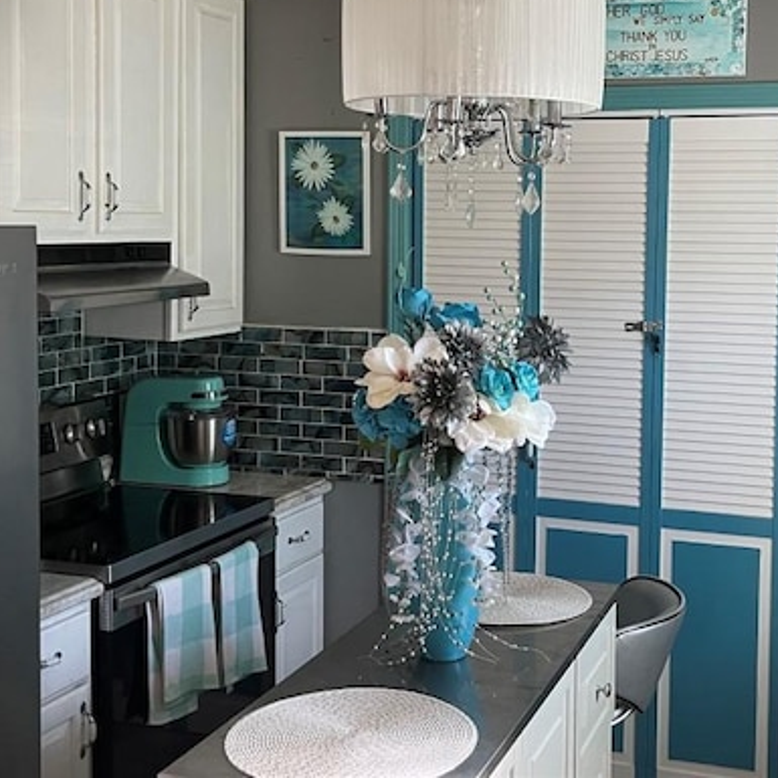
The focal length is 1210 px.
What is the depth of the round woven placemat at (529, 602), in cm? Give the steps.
Edge pixels: (482, 600), (593, 600)
Real size ≈ 22.6 cm
Size in pixels = 593 - 482 = 111 px
Distance from the camera = focal length · real size / size in pixels = 1210 · 22.6 / 111 = 246.4 cm
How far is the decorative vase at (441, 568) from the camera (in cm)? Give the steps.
Edge pixels: (454, 453), (433, 662)
Real size ≈ 36.7 cm
Size in pixels = √((454 - 433)² + (662 - 453)²) = 210 px
Distance from the camera = focal length · real size / size in pixels = 1210 · 36.7 / 210 = 211.5 cm
